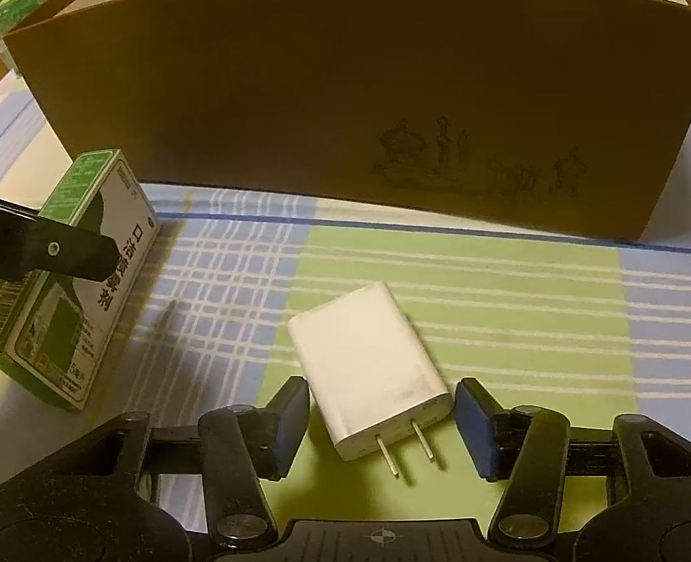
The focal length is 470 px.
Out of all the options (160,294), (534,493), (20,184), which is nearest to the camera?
(534,493)

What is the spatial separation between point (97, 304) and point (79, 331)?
0.65 inches

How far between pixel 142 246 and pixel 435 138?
156 mm

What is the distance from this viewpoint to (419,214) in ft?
0.739

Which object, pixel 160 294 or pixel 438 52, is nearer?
pixel 438 52

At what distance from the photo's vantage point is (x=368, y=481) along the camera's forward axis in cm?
15.9

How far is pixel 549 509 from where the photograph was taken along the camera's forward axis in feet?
0.196

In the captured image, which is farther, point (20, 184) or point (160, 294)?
point (20, 184)

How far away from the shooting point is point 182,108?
211 millimetres

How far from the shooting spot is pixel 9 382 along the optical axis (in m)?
0.207

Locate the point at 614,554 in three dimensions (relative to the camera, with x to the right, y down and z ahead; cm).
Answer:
(3.3, 3.5, 4.7)

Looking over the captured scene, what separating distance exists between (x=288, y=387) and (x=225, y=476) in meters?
0.062

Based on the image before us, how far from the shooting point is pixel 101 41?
0.186 meters

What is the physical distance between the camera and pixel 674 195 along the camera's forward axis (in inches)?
8.13

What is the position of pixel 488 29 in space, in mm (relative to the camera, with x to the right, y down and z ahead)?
(46, -83, 137)

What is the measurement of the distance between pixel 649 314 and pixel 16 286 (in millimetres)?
266

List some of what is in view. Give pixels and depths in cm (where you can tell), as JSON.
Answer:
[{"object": "carton", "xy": [64, 280]}, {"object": "charger", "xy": [376, 367], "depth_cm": 15.1}, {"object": "box", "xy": [357, 97], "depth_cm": 18.0}, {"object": "table", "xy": [513, 280], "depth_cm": 19.7}]

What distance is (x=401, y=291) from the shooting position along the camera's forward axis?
0.204 meters
